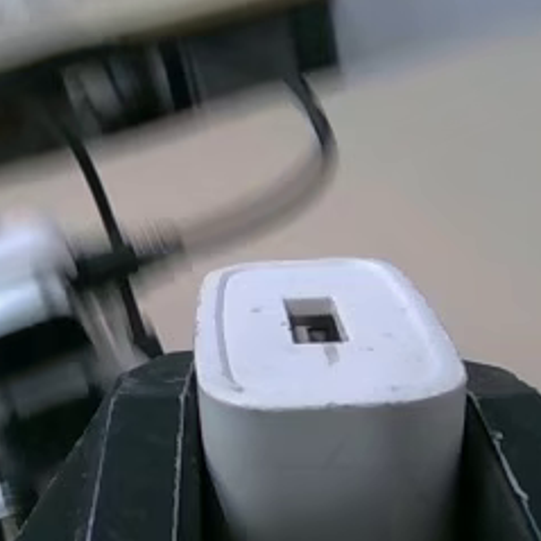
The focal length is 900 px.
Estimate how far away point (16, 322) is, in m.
0.221
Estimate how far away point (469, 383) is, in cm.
7.9
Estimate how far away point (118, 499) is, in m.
0.065
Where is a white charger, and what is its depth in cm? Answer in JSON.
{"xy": [331, 449], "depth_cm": 6.7}
